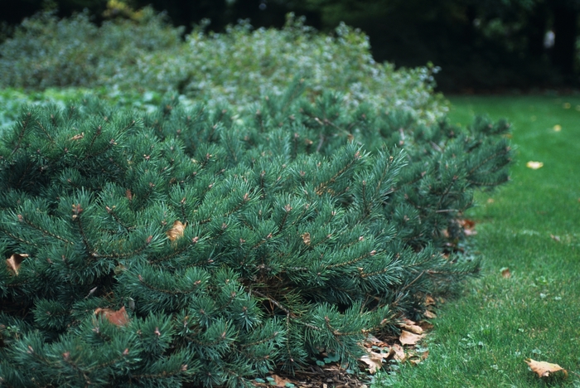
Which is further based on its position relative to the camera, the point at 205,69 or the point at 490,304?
the point at 205,69

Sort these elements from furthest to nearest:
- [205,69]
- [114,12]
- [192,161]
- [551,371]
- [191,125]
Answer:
[114,12], [205,69], [191,125], [192,161], [551,371]

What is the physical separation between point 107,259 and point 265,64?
6632 mm

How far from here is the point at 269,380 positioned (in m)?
2.31

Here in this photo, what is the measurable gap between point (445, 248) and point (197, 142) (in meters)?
1.98

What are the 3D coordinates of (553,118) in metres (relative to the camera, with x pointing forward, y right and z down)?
(11.45, 5.63, -1.60)

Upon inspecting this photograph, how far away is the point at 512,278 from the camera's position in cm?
341

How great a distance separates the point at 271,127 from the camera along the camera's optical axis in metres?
3.71

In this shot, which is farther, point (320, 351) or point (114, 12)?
point (114, 12)

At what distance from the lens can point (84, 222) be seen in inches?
74.7

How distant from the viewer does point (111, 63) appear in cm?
1045

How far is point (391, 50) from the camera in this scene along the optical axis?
58.2 feet

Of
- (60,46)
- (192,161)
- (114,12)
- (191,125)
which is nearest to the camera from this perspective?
(192,161)

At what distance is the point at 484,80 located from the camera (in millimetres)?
18359

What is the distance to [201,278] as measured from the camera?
2.01 meters

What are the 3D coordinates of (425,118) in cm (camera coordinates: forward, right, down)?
(697, 177, -98)

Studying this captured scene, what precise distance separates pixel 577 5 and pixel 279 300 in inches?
705

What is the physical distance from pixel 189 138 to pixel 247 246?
1309 mm

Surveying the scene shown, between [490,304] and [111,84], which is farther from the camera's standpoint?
[111,84]

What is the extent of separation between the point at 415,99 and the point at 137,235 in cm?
576

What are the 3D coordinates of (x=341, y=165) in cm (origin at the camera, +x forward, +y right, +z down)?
(254, 25, -14)

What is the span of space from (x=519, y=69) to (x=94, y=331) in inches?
800

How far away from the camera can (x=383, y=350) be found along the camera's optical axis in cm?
263
